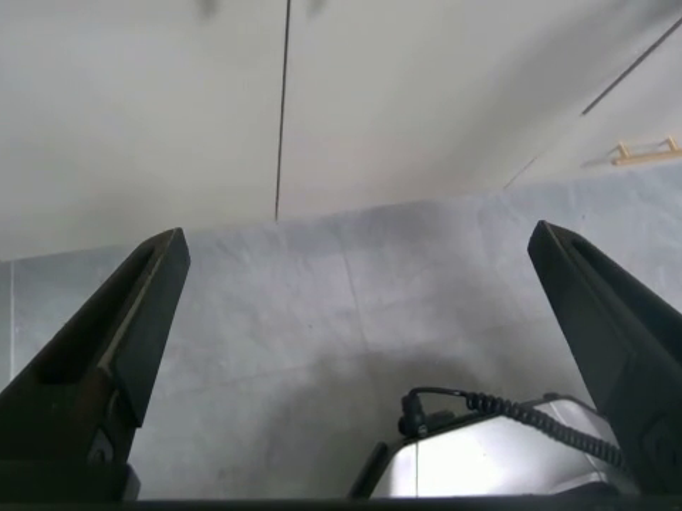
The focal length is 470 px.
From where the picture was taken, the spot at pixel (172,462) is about 66.9 cm away.
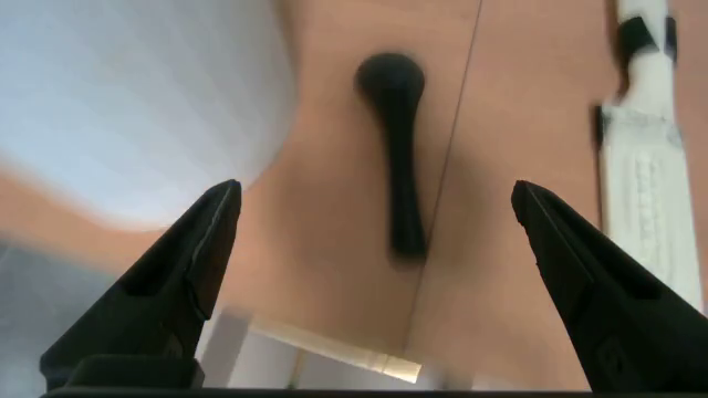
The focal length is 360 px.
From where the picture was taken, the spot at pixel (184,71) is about 13.6 cm away.
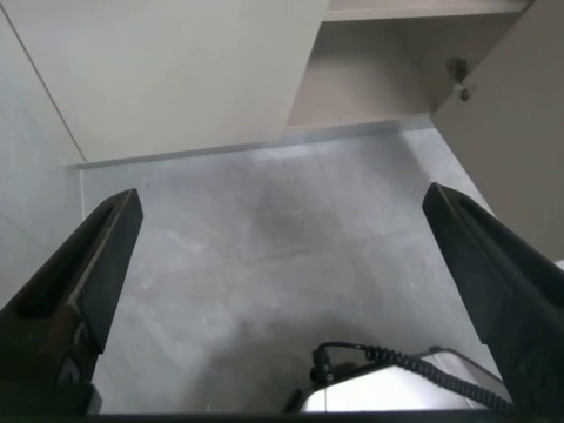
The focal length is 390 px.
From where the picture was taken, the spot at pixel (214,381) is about 70.1 cm away.
